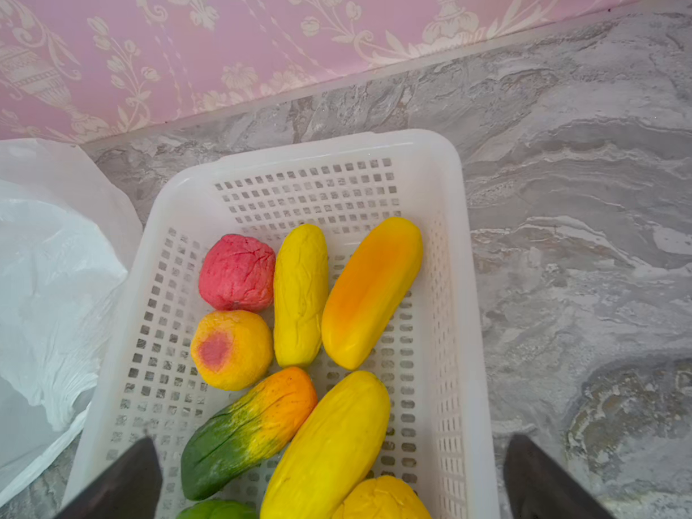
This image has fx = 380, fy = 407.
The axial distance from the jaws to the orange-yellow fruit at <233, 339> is 18 centimeters.
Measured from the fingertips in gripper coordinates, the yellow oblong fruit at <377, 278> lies 4 centimeters to the right, 8 centimeters down and 20 centimeters forward.
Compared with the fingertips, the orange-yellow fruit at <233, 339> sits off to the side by 7 centimeters to the left.
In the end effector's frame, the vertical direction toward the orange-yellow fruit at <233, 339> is down.
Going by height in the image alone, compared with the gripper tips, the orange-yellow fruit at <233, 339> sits higher.
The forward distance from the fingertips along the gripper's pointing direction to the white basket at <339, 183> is 25 centimeters.
